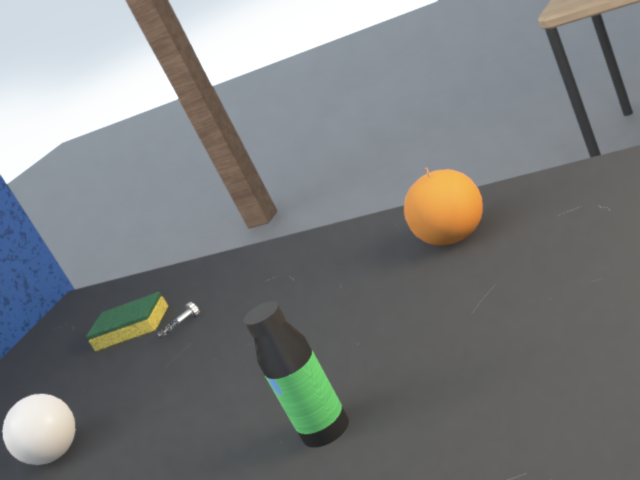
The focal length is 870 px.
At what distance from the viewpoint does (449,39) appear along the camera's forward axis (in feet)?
14.174

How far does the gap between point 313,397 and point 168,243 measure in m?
2.838

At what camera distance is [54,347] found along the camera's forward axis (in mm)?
1164

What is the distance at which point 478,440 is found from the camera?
0.626 meters

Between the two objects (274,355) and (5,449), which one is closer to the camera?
(274,355)

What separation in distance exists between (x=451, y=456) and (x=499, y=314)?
0.173 m

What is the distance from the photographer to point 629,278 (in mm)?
718

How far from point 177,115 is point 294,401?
5219mm

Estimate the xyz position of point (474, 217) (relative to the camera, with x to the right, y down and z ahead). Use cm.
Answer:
(15.6, -2.3, 88.3)

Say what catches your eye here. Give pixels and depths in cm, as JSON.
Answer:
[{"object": "sponge", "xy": [127, 321], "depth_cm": 106.0}, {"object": "ball", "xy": [39, 429], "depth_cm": 84.7}]

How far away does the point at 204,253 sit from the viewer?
3.171m

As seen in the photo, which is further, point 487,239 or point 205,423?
point 487,239

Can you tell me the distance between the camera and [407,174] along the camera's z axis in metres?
2.965

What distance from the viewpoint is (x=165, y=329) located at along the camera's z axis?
40.14 inches

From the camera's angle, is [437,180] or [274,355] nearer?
[274,355]

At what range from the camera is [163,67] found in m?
2.949

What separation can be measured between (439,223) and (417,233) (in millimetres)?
33

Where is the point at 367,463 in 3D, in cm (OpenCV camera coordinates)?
(3.6, 16.9, 65.9)
